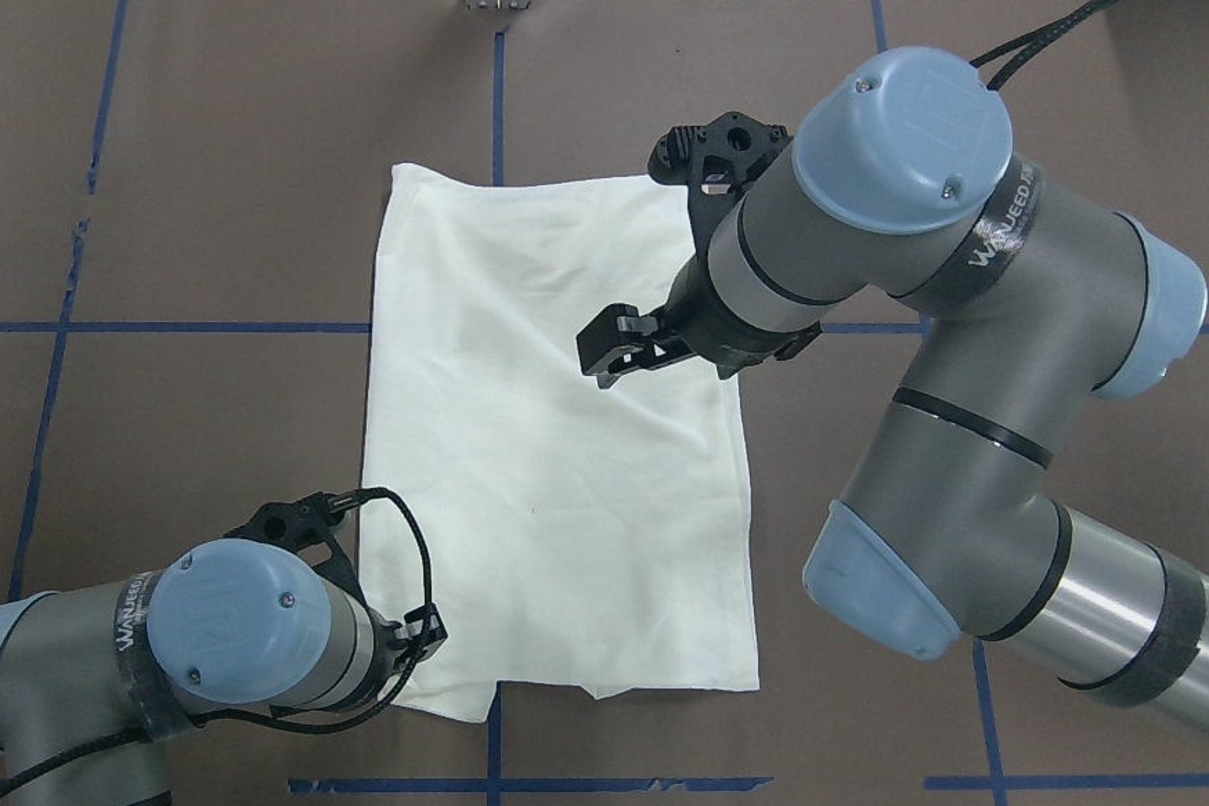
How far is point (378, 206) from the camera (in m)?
0.94
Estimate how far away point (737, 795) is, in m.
0.76
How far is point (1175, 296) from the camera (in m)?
0.42
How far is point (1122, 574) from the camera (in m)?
0.43
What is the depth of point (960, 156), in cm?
38.5
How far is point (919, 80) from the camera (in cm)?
39.0
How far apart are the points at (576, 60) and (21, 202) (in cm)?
57.4
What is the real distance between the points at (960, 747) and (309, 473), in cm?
58.3
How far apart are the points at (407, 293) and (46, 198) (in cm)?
37.4
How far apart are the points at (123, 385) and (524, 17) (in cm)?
56.0
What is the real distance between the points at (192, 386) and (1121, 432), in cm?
83.7
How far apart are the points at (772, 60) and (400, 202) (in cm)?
43.0
